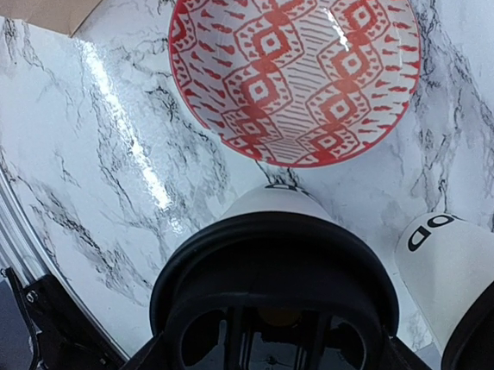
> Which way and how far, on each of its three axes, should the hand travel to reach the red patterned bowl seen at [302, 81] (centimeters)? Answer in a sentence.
It needs 1.9 cm right, 7.8 cm up and 11.6 cm forward.
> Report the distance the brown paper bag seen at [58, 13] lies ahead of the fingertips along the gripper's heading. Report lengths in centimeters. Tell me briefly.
About 10.3 cm.
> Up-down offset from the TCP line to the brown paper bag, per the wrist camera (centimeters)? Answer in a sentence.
Shift 13.6 cm up to line up.
